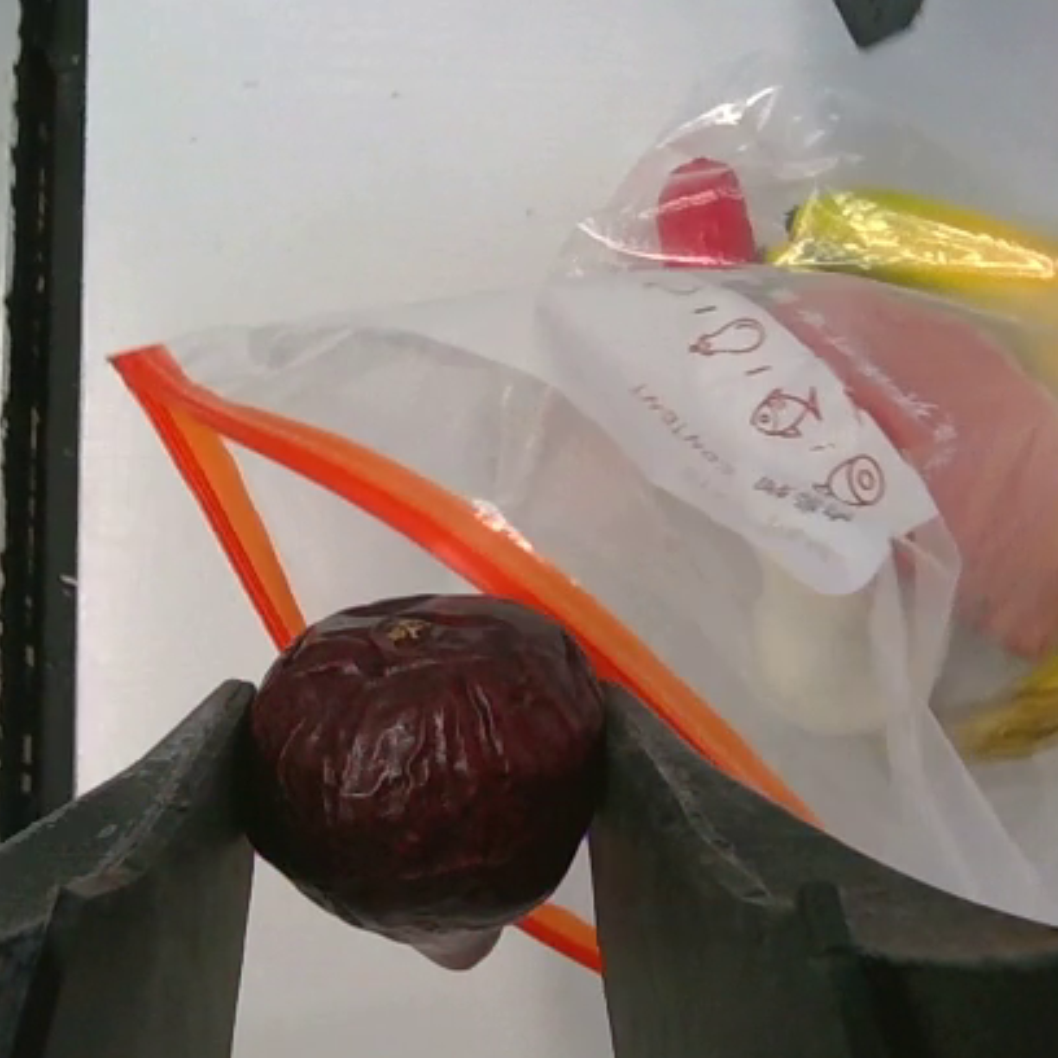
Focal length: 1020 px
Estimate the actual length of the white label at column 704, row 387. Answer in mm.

74 millimeters

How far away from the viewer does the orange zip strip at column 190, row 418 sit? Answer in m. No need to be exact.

0.20 meters

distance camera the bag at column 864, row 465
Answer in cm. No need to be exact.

19 centimeters

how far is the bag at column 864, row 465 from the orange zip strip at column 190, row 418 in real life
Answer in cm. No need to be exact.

13 centimeters

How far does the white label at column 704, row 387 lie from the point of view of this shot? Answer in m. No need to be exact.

0.19 meters

